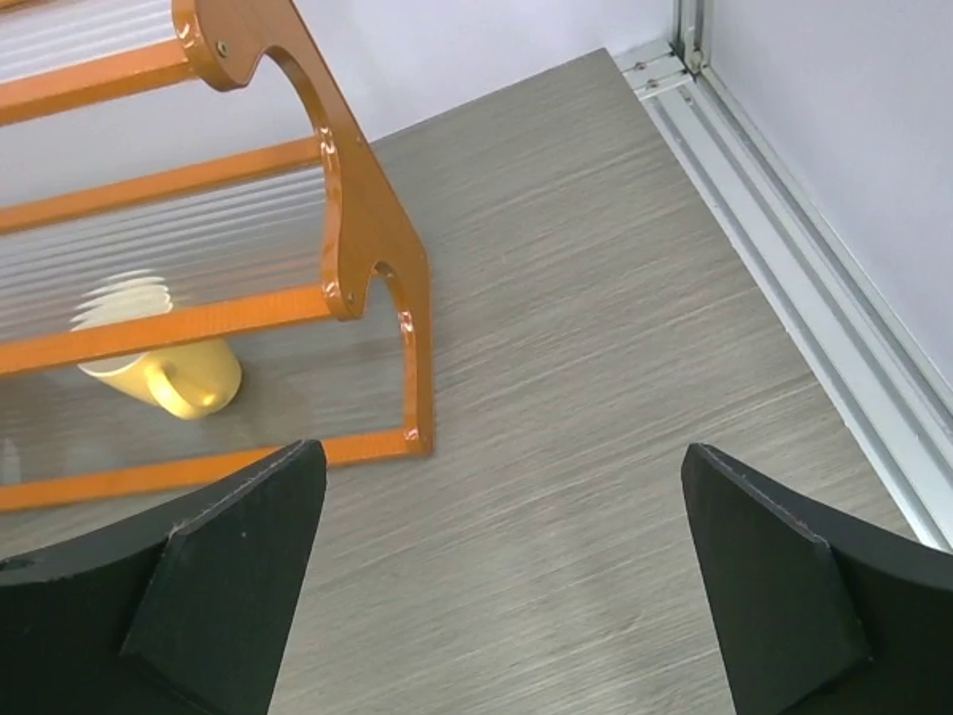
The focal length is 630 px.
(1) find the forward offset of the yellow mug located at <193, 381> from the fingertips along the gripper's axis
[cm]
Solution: It's 21.2 centimetres.
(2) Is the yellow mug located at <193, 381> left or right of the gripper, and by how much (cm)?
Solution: Just about 23.4 centimetres left.
